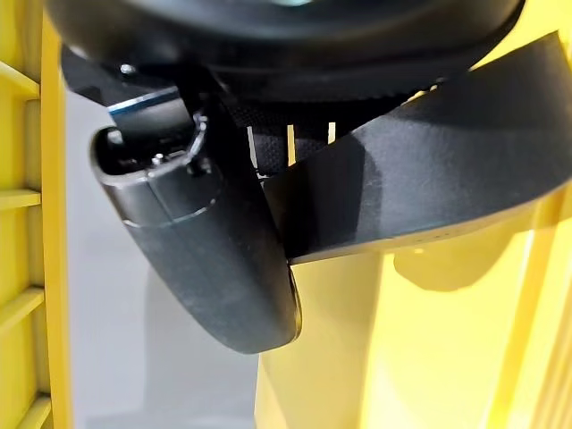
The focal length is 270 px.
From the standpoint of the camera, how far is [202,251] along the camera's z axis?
6.2cm

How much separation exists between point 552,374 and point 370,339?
0.105 meters

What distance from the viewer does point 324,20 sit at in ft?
0.150

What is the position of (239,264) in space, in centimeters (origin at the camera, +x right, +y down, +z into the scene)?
(-1.1, 1.0, 6.6)

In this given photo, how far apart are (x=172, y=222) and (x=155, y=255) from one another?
0.011 meters

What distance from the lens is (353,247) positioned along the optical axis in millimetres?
71

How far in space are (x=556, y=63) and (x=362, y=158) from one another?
0.134ft

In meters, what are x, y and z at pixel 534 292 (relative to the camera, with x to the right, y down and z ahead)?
(0.096, 0.027, 0.103)

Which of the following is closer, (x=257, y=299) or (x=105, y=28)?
(x=105, y=28)

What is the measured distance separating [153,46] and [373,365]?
0.703 ft

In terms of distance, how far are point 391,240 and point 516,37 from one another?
0.364 feet

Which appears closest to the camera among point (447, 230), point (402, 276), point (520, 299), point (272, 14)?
point (272, 14)

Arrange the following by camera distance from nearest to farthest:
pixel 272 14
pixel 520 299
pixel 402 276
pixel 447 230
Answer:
pixel 272 14, pixel 447 230, pixel 520 299, pixel 402 276

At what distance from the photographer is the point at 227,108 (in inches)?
2.40

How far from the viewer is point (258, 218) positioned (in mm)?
68

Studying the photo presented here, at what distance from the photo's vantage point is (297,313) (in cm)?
9.0

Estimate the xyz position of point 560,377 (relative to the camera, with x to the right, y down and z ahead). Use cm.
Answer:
(10.4, 5.8, 9.9)

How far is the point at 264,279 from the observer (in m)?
0.072

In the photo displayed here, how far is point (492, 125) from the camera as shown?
55 millimetres

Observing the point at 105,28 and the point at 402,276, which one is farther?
the point at 402,276

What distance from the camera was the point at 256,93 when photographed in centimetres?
5.8

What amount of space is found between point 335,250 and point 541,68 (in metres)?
0.057

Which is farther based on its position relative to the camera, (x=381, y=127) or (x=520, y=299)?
(x=520, y=299)
